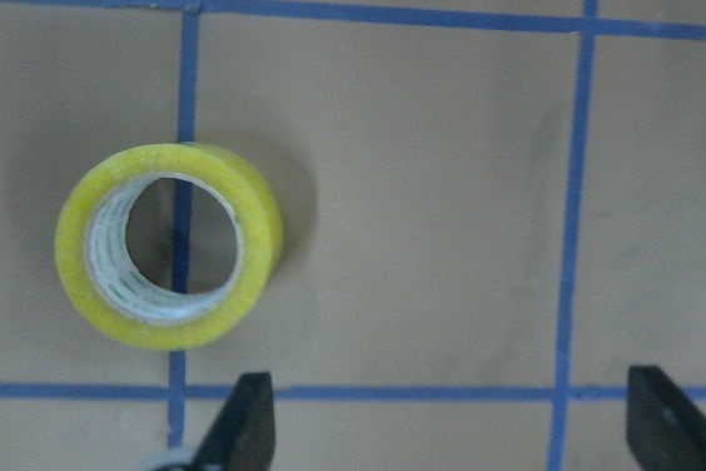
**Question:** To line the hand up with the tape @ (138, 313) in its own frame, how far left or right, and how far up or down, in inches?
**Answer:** 6.2 to the left; 1.4 down

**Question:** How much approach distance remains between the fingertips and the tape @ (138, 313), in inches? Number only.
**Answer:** 5.9

